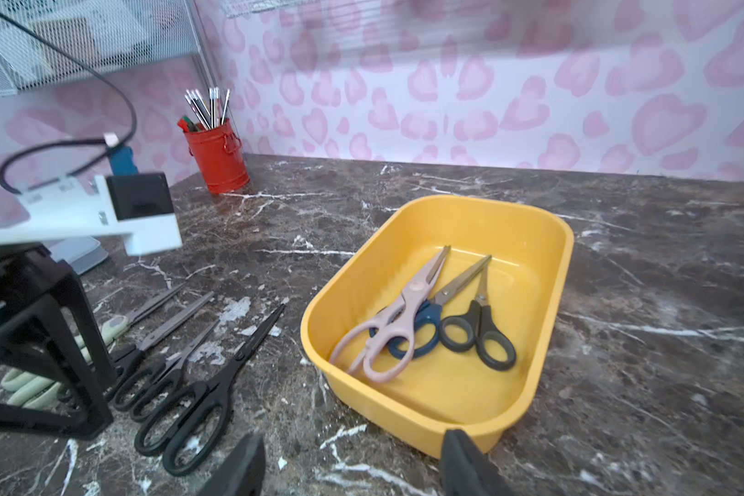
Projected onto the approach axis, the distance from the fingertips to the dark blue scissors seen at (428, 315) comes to 19 cm.
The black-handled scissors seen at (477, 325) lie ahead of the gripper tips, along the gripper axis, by 17 cm.
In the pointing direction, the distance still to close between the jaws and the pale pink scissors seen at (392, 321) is 18 cm.
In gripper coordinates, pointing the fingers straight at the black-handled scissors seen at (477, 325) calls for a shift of 12 cm right and 8 cm down.
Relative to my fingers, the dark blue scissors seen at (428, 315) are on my right.
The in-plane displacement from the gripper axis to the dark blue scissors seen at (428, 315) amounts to 8 cm right and 8 cm down.
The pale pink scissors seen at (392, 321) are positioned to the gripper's right.
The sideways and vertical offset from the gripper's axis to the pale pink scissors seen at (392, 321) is 4 cm right and 8 cm down.
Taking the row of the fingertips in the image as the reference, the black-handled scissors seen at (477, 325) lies above it.
